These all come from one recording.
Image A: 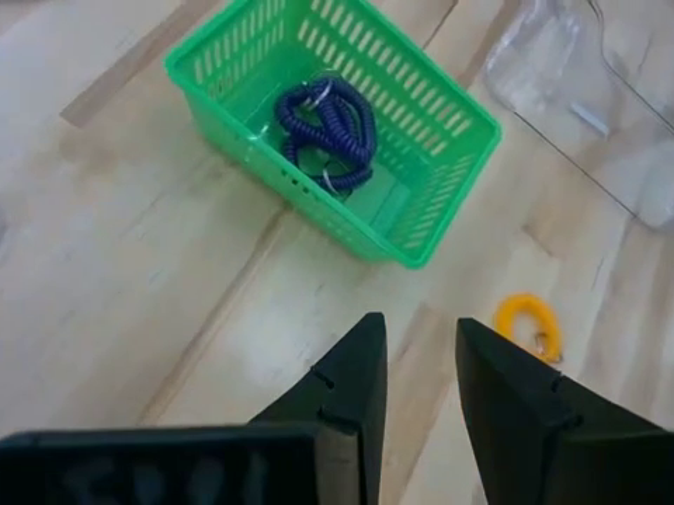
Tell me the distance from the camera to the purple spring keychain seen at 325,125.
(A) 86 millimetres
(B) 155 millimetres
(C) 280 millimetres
C
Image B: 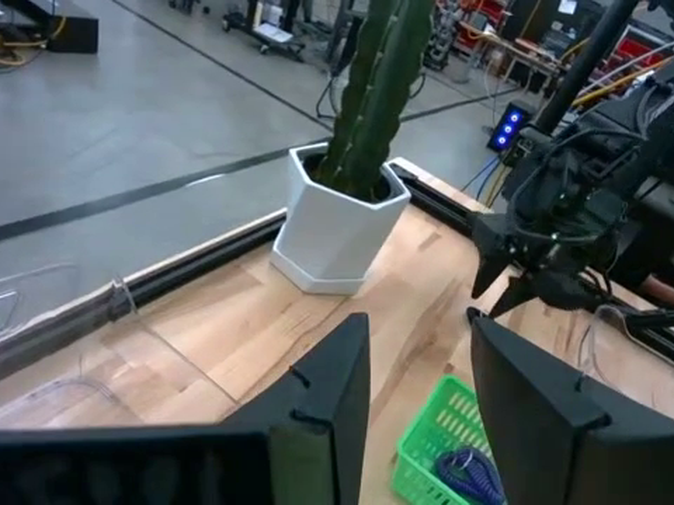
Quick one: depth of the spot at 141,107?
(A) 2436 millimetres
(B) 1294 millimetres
A
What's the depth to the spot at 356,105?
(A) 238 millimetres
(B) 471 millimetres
B
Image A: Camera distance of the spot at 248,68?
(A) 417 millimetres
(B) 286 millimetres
B
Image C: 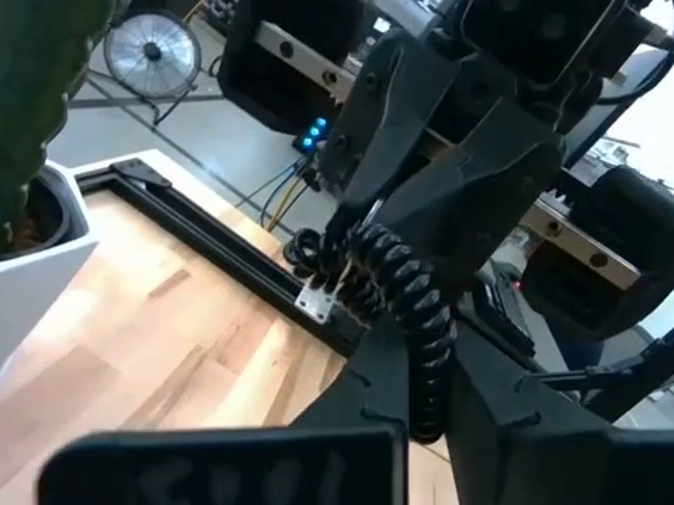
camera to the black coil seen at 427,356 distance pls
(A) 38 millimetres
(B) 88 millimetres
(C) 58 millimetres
B
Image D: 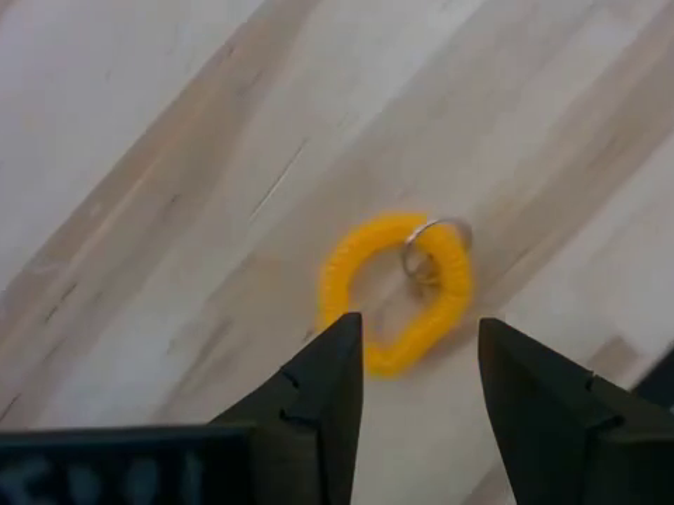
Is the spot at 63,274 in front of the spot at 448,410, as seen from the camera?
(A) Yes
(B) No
A
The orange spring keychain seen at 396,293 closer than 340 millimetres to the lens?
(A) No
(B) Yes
B
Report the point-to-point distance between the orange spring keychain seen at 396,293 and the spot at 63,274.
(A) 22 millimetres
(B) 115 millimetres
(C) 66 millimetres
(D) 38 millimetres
B
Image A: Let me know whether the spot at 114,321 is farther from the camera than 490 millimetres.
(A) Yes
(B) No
B
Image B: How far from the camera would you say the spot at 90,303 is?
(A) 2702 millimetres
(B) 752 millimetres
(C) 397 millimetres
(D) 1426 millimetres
C
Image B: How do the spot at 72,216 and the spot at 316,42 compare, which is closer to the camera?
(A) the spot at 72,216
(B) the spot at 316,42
A
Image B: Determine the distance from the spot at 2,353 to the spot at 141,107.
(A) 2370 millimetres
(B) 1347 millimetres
A
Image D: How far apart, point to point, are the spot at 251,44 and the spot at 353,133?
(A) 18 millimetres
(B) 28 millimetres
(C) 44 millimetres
C
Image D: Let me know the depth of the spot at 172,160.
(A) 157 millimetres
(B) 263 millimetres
A
